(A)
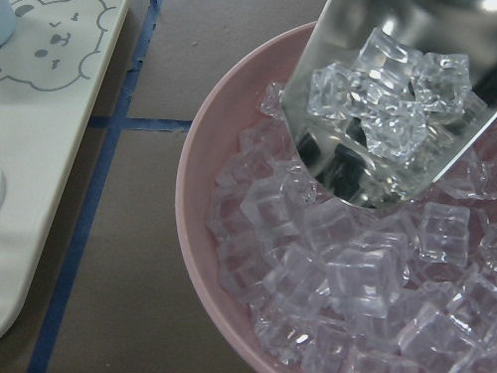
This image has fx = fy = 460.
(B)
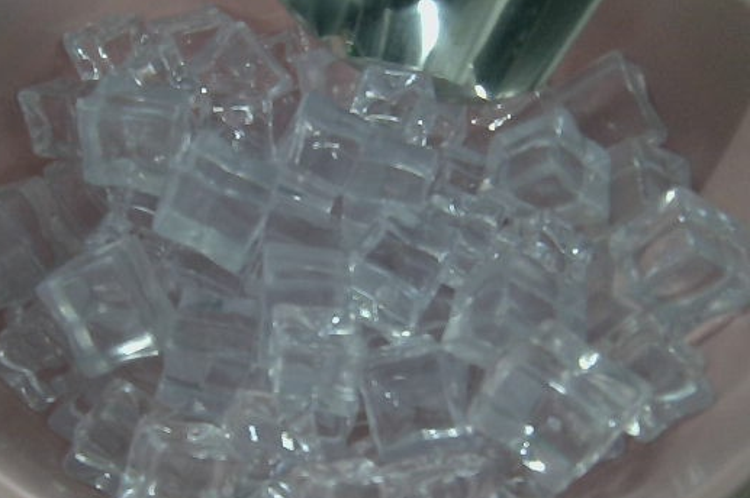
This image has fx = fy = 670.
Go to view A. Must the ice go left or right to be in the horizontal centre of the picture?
Left.

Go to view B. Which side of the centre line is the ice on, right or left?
Left.

